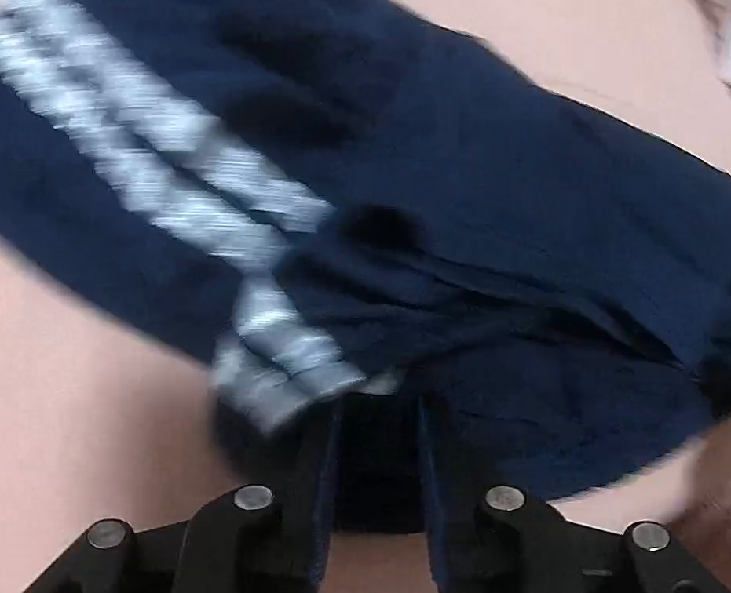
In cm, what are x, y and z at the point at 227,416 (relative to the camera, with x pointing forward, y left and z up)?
(10.5, 3.1, -2.7)

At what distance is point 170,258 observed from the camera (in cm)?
10.5

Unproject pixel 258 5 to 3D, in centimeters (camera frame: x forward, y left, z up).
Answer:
(11.5, 3.0, 8.1)

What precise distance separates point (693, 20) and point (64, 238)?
0.385m

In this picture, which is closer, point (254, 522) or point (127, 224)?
point (254, 522)

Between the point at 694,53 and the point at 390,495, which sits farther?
the point at 694,53

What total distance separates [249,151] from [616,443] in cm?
13.8

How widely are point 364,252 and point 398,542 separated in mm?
75

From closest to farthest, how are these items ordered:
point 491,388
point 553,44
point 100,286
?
point 100,286, point 491,388, point 553,44

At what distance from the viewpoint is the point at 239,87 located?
112mm

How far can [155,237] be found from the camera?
104 mm

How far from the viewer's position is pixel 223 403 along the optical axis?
0.346ft

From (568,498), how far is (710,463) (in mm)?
93

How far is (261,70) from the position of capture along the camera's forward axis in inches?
4.60

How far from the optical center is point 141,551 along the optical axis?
2.56 inches

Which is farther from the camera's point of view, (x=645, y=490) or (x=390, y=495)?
(x=645, y=490)

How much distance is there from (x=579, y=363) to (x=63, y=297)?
13.9 cm

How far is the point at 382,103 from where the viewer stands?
125 millimetres

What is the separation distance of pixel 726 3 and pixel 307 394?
380 mm

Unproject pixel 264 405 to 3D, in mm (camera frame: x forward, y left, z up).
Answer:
(105, 23, -24)

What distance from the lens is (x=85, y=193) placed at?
100 millimetres

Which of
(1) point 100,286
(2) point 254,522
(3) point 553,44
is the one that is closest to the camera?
(2) point 254,522

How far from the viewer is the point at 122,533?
0.065 metres
